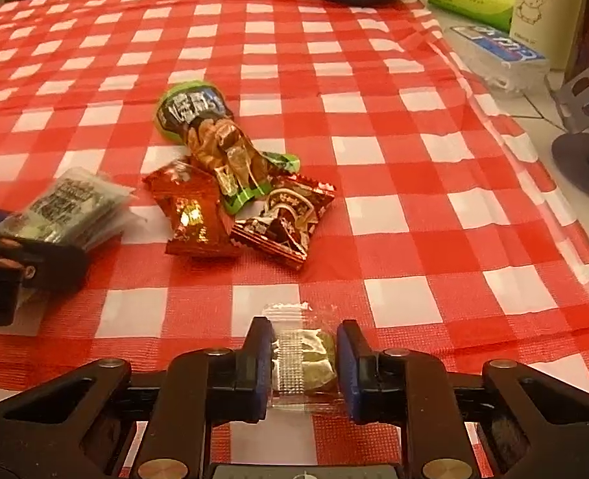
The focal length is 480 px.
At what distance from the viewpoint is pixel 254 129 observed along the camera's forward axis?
11.58 inches

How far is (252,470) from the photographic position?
6.0 cm

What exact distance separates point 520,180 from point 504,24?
307mm

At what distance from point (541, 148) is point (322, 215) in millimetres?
167

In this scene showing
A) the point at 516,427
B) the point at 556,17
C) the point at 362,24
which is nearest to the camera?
the point at 516,427

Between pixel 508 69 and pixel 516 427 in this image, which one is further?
pixel 508 69

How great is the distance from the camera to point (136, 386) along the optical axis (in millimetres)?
89

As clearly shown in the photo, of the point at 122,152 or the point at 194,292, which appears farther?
the point at 122,152

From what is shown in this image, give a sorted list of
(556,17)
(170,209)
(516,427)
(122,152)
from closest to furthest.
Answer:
(516,427) < (170,209) < (122,152) < (556,17)

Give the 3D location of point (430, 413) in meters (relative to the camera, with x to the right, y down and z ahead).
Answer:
(0.022, 0.029, 0.074)

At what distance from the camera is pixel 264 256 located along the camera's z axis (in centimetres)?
21.8

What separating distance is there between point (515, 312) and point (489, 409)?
12.1 centimetres

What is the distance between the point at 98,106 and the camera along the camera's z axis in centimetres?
31.9

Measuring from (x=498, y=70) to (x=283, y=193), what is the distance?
8.85 inches

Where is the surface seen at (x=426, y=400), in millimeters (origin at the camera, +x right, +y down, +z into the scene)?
(22, 28, 78)

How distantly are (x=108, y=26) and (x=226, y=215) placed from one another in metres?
0.354

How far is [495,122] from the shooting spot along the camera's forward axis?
299 millimetres

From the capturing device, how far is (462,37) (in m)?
0.360

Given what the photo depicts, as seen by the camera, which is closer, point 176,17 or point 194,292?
point 194,292

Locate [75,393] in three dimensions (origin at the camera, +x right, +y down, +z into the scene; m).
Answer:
(-0.041, 0.030, 0.082)

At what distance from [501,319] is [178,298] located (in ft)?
0.444

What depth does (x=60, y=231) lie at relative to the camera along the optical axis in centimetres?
19.4

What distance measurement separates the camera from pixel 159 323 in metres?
0.189
